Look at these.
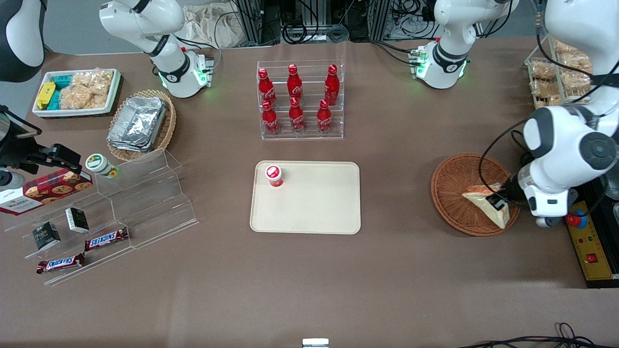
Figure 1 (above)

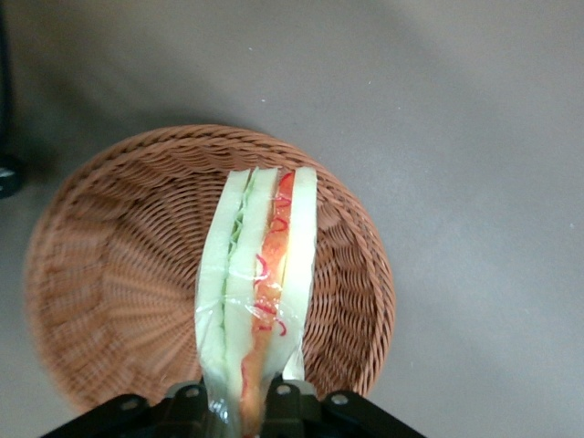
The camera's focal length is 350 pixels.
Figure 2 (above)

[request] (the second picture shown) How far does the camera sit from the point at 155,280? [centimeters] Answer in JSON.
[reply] {"result_cm": 31.2}
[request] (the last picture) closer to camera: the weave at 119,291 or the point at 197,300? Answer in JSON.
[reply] {"result": "point at 197,300"}
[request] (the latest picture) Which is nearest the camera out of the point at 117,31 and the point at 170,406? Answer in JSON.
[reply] {"result": "point at 170,406"}
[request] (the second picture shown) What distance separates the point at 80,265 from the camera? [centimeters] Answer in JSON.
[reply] {"result_cm": 29.6}
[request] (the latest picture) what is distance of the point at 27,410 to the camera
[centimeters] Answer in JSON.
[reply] {"result_cm": 35.5}
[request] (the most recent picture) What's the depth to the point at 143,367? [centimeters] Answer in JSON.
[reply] {"result_cm": 32.7}
